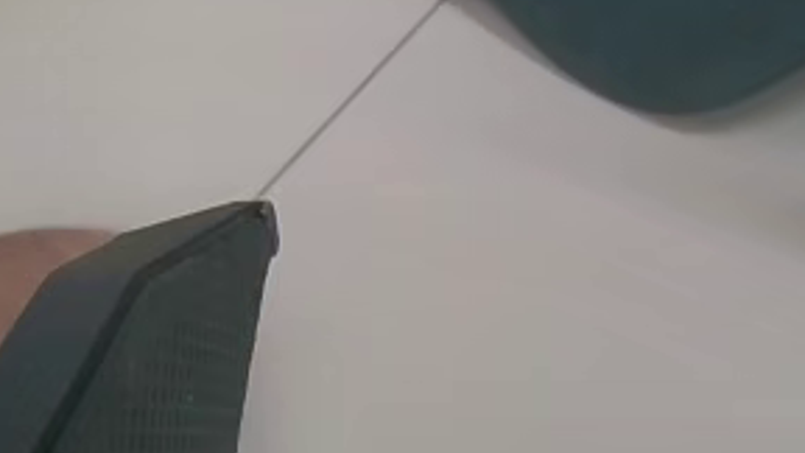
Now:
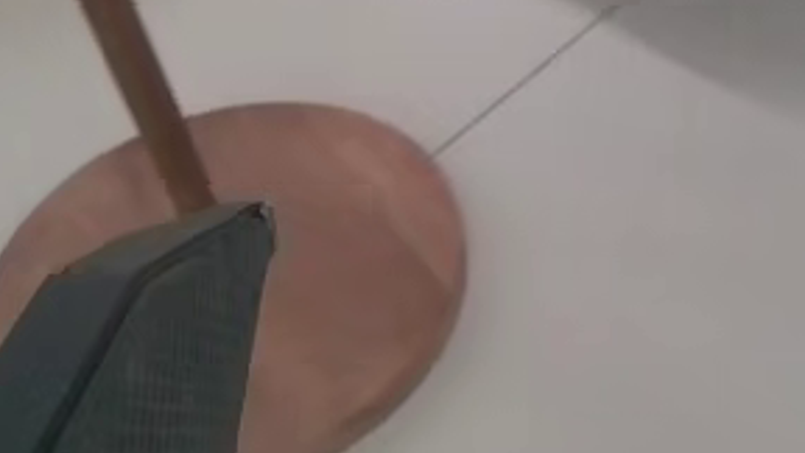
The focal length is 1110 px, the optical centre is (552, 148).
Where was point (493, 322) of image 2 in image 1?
[268, 439]
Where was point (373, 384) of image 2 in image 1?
out of view
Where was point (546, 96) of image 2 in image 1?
[302, 183]
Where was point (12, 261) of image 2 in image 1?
out of view
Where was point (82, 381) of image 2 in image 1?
on the gripper
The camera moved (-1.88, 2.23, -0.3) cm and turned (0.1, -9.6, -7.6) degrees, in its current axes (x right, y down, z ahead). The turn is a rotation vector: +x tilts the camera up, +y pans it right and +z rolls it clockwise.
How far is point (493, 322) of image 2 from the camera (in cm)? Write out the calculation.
Same point in image 1: (268, 439)
Lens distortion: small
Without the rotation = (268, 439) rotated by (-0.1, 9.6, 7.6) degrees = (425, 405)
Parallax in y = 405 − 322 = 83 px
Pixels from centre = 405 − 148 = 257 px
Depth = (focal length × move down − pixels from centre × move ahead) ÷ parallax = (1110 × 2.23 − 257 × (-0.3)) ÷ 83 = (2475.3 − (-77.1)) ÷ 83 = 2552.4 ÷ 83 = 30.8 cm
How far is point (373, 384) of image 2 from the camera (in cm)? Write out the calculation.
Same point in image 1: out of view, so can't triangulate
Depth ≈ 27.9 cm
